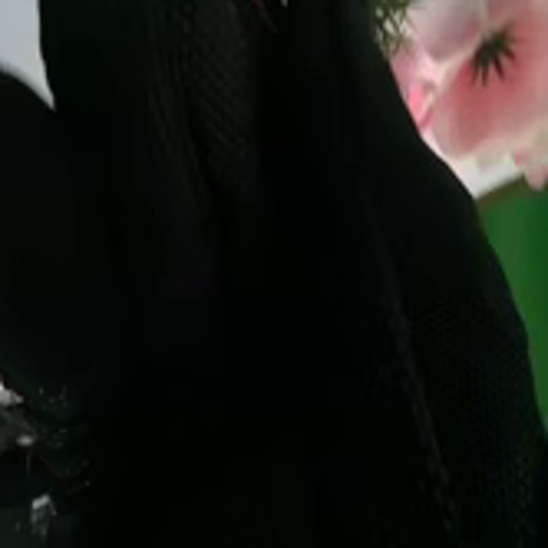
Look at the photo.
> More than 30 cm between the camera and the point at column 470, row 117?
No
> depth of the pink flower at column 506, row 61
Report lengths in cm. A rough figure will do.
14 cm
> how far the pink flower at column 506, row 61 from the point at column 539, row 239
Report lengths in cm. A rough figure will do.
118 cm
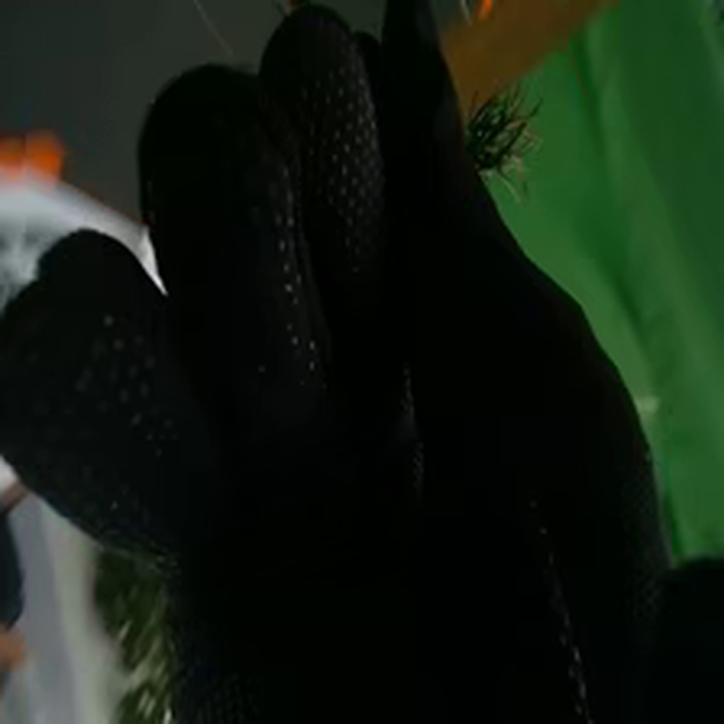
> More than 10 cm between the camera and the point at column 82, row 192?
Yes
> depth of the point at column 641, row 46
Report lengths in cm. A rough figure will do.
109 cm
> how far the point at column 75, row 40 from the point at column 544, row 227
Report lengths in cm. A rough figure will do.
124 cm
